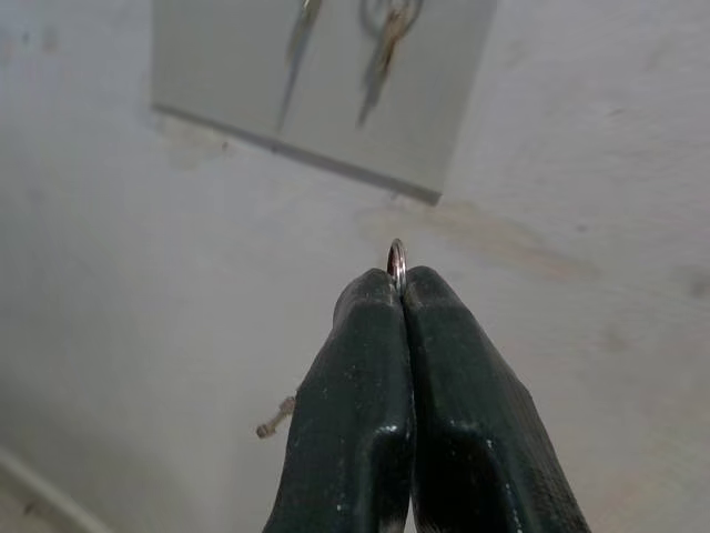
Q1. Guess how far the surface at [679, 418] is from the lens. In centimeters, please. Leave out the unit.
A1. 30.6

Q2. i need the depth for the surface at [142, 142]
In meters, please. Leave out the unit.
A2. 0.452

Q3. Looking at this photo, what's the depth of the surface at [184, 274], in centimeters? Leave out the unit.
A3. 48.4

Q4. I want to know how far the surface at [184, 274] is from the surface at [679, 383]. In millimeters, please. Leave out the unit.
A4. 442

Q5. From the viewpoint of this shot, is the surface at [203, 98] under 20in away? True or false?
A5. true

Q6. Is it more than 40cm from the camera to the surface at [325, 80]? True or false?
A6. false

